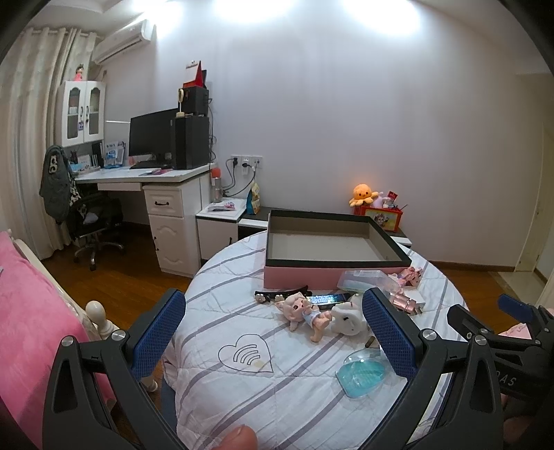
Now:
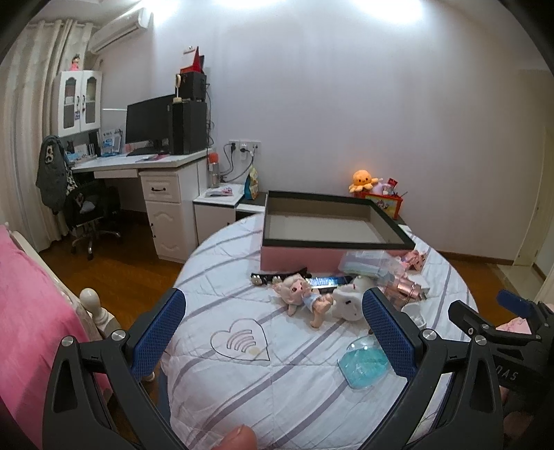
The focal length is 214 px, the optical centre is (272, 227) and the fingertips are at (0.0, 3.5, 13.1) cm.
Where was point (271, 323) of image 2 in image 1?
[274, 338]
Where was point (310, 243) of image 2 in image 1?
[311, 262]
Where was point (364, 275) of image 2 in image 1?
[361, 293]
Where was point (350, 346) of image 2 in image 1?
[347, 359]
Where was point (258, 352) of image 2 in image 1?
[262, 364]
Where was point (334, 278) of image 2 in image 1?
[334, 296]
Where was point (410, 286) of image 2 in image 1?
[405, 302]
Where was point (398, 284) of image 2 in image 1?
[394, 300]
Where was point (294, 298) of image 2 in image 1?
[296, 315]
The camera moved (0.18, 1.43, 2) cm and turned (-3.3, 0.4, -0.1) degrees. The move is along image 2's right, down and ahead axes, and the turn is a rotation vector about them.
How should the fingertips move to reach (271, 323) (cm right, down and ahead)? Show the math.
In image 1: (274, 338)
Lens distortion: too large to triangulate
Depth by eye ≈ 24.8 cm
Right of the camera ≈ 0.0 cm
Down from the camera ≈ 12.0 cm
Offset = (right, down, depth) - fingertips = (0.0, 12.0, 24.8) - (0.0, 3.5, 13.1) = (0.0, 8.5, 11.7) cm
Between the fingers? no
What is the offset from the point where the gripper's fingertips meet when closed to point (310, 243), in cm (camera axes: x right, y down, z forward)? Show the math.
In image 1: (311, 262)
Lens distortion: small
Without the rotation = (311, 262) rotated by (3.3, -0.4, 0.1) degrees = (309, 249)
Shift in y = 249 - 243 = 6 px, too small to triangulate
Depth by eye ≈ 33.1 cm
Right of the camera = (x - centre x) * depth / focal length = (310 - 272) * 33.1 / 214 = 5.9 cm
Down from the camera = (y - centre y) * depth / focal length = (243 - 227) * 33.1 / 214 = 2.5 cm
Offset = (right, down, depth) - fingertips = (5.9, 2.5, 33.1) - (0.0, 3.5, 13.1) = (5.9, -1.0, 20.0) cm
Between the fingers? no
